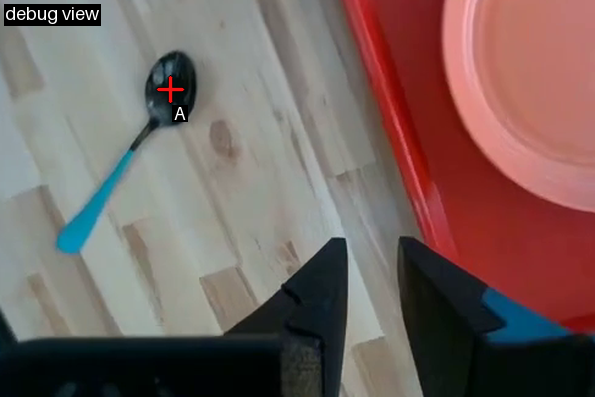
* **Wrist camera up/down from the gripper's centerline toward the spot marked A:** Up.
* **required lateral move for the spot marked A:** Left.
